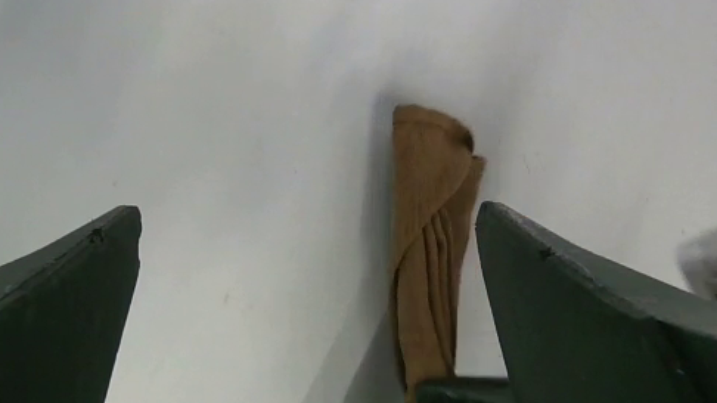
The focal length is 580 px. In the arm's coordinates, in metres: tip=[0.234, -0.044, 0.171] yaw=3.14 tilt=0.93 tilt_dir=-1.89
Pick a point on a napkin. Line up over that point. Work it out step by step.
Napkin: at (428, 248)
Going straight down, the gripper lands at: (185, 170)
Offset right in the picture ~ 0.122 m
Offset up in the picture ~ -0.045 m
Picture right, in the arm's axes = (cos(yaw), sin(yaw)) = (cos(3.14), sin(3.14)) = (-1.000, 0.002)
Picture up, in the arm's axes = (-sin(yaw), cos(yaw)) = (-0.002, -1.000)
Move = offset right * picture right + offset up * picture up = 0.122 * (-1.000, 0.002) + (-0.045) * (-0.002, -1.000) = (-0.122, 0.045) m
New position = tip + move = (0.234, -0.044) + (-0.122, 0.045) = (0.112, 0.001) m
Length of the move = sqrt((-0.122)**2 + 0.045**2) = 0.130 m
Lined up already (within 0.02 m)? 0.130 >= 0.02, so no
